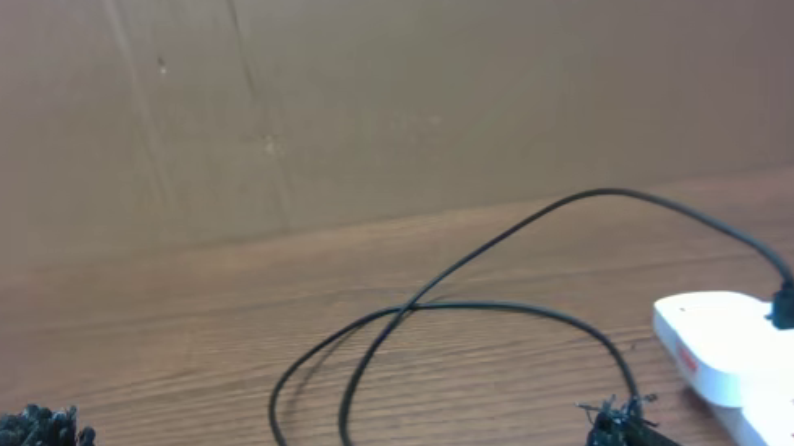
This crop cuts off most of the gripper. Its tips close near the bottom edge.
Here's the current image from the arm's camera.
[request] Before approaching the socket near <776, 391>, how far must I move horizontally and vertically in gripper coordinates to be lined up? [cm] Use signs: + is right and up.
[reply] +22.1, -10.5
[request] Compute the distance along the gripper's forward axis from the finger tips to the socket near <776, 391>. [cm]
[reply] 13.6
